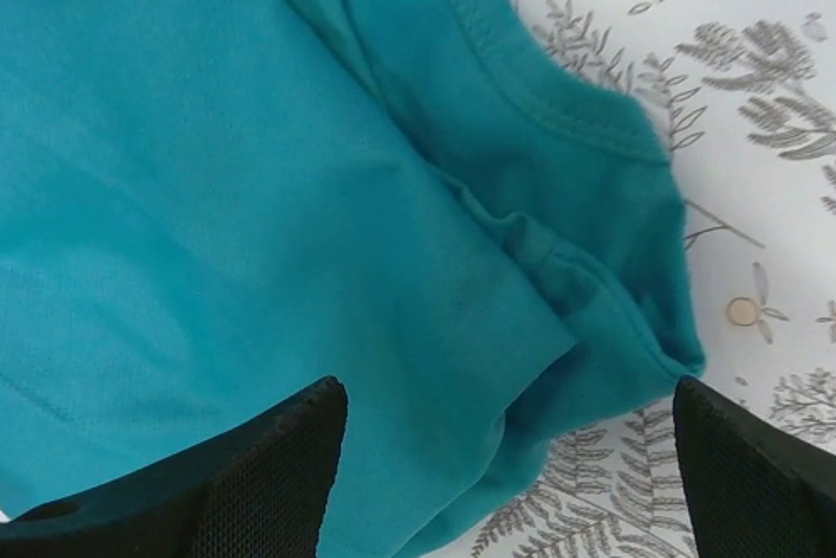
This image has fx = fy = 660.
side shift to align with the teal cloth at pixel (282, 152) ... 6 cm left
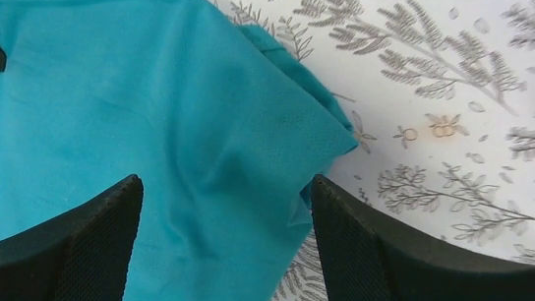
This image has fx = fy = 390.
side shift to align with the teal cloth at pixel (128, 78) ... 5 cm left
